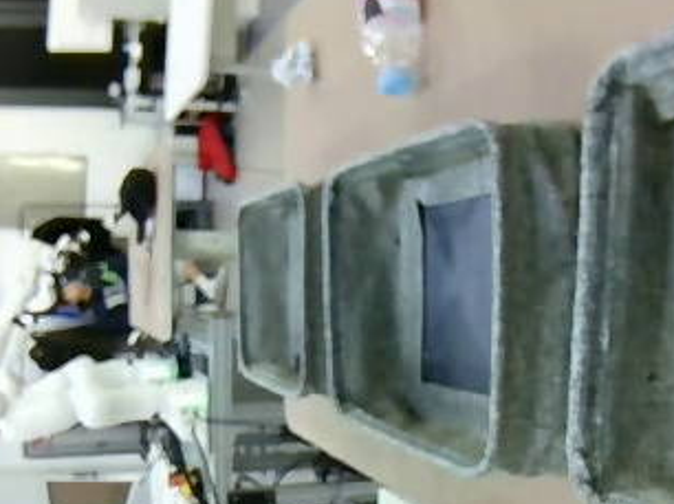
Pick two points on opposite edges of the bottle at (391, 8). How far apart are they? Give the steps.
True span ≈ 5.7 cm
Endpoints: (360, 12), (422, 6)
Span in pixels = √((422 - 360)² + (12 - 6)²) = 62 px
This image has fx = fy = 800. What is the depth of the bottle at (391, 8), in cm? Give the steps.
Distance from the camera = focal length × true span / span in pixels = 800 × 5.7 / 62 = 73.5 cm
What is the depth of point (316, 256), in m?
0.780
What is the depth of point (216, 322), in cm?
239.7
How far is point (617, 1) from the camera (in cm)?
44.9
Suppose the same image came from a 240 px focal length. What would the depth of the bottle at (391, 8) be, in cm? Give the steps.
Distance from the camera = focal length × true span / span in pixels = 240 × 5.7 / 62 = 22.1 cm
